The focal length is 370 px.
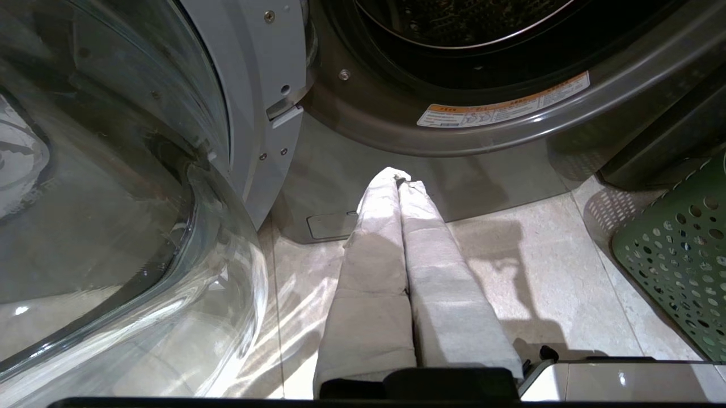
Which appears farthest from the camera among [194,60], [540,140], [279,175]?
[540,140]

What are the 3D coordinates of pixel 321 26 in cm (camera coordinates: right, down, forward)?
(-3.8, -17.0, 34.7)

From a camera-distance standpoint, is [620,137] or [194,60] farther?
[620,137]

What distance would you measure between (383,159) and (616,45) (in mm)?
321

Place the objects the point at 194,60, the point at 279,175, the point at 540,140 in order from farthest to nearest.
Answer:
the point at 540,140 → the point at 279,175 → the point at 194,60

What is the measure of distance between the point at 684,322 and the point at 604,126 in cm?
40.4

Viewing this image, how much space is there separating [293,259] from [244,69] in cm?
54.9

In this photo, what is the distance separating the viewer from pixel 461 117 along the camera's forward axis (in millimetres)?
505

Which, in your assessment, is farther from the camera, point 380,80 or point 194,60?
point 380,80

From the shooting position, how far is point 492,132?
1.734ft

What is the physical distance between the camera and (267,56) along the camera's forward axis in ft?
0.829

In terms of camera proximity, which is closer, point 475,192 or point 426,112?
point 426,112

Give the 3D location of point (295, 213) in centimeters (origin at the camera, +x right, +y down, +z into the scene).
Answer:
(-11.0, 1.0, 62.1)

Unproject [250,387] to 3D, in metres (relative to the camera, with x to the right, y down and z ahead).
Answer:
(-0.193, 0.314, 0.643)

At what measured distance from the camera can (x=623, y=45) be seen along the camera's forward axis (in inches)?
17.86

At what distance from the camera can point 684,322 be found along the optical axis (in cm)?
66.6

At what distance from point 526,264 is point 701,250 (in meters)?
0.282

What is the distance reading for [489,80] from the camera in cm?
49.1

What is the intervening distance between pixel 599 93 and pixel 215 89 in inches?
20.15

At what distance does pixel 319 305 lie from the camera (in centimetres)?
71.6

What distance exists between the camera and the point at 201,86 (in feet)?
0.798

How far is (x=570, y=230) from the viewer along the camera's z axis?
2.594 ft

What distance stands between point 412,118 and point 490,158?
160 mm
